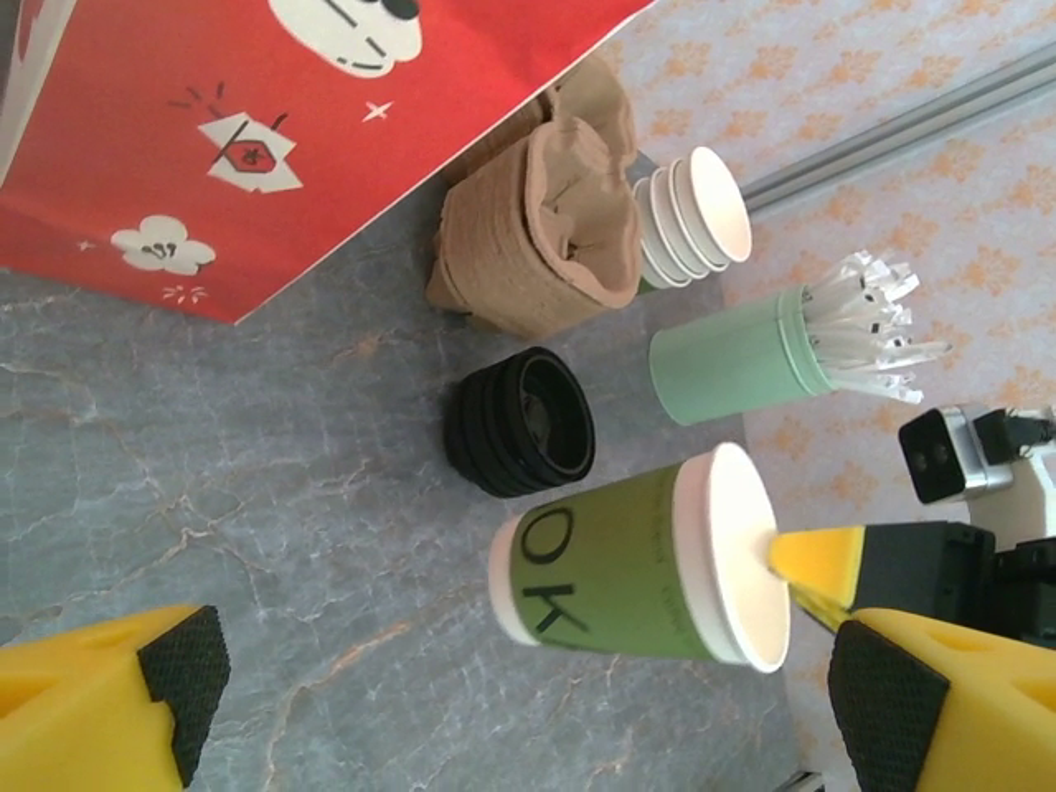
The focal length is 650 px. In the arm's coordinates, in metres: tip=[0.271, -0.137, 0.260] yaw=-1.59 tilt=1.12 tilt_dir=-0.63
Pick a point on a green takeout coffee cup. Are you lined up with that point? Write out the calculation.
Green takeout coffee cup: pixel (644, 565)
Going straight down, the gripper lands at: (34, 648)
Error right in the picture ≈ 0.138 m
Error up in the picture ≈ 0.029 m
Picture right, in the arm's axes = (cos(yaw), sin(yaw)) = (cos(-1.59), sin(-1.59)) = (-0.019, -1.000)
Picture up, in the arm's axes = (-sin(yaw), cos(yaw)) = (1.000, -0.019)
Move = error right · picture right + error up · picture up = 0.138 · (-0.019, -1.000) + 0.029 · (1.000, -0.019) = (0.026, -0.139) m
Target = tip + move = (0.271, -0.137) + (0.026, -0.139) = (0.297, -0.276) m
Length of the move = √(0.026² + (-0.139)²) = 0.141 m
Lined up (within 0.02 m)? 0.141 ≥ 0.02, so no
